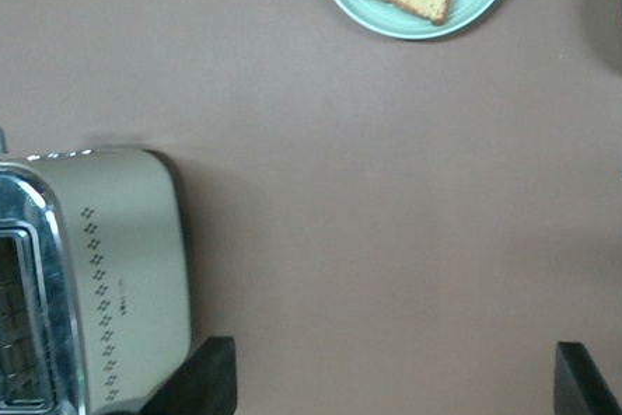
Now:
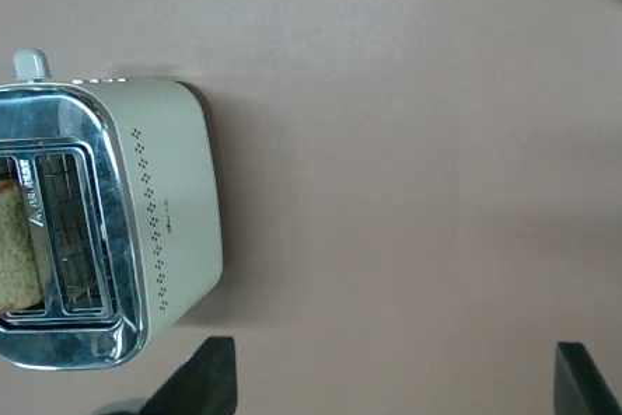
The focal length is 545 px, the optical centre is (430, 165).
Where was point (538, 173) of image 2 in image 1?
[521, 247]
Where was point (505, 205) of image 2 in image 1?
[486, 281]
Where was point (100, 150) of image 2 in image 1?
[44, 233]
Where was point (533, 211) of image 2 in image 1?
[516, 288]
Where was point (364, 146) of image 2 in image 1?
[338, 218]
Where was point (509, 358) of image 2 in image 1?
out of view
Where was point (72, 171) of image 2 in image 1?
[15, 255]
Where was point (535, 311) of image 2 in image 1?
[522, 397]
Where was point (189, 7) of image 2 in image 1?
[162, 76]
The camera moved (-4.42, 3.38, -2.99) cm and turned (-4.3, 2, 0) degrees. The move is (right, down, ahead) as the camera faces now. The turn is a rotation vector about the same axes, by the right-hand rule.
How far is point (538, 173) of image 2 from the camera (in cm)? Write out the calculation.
In image 1: (521, 247)
Lens distortion: small
Without the rotation = (521, 247) rotated by (4.3, -2, 0) degrees = (501, 205)
Disparity in x = 501 - 538 = -37 px
Pixels from centre = 501 - 430 = 71 px
Depth = (focal length * move right - pixels from centre * move ahead) / disparity = (545 * (-4.42) - 71 * (-2.99)) / (-37) = (-2408.9 - (-212.29)) / (-37) = -2196.61 / (-37) = 59.4 cm
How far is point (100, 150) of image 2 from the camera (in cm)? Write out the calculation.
In image 1: (44, 233)
Lens distortion: small
Without the rotation = (44, 233) rotated by (4.3, -2, 0) degrees = (17, 193)
Disparity in x = 17 - 100 = -83 px
Pixels from centre = 17 - 430 = -413 px
Depth = (focal length * move right - pixels from centre * move ahead) / disparity = (545 * (-4.42) - (-413) * (-2.99)) / (-83) = (-2408.9 - 1234.87) / (-83) = -3643.77 / (-83) = 43.9 cm
